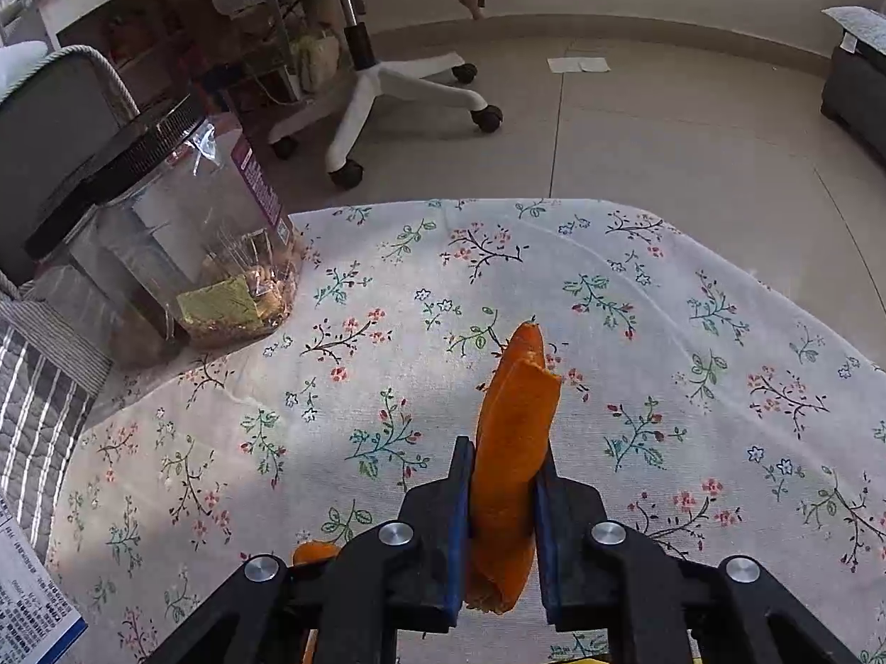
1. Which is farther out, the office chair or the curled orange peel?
The office chair is more distant.
